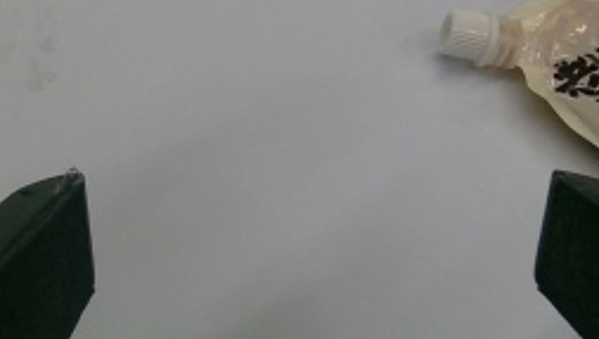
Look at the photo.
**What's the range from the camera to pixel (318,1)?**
About 235mm.

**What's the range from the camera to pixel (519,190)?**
About 174mm.

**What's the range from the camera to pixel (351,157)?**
About 183mm.

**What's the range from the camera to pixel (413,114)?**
About 194mm.

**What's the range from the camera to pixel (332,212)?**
About 170mm.

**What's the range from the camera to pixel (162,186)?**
About 176mm.

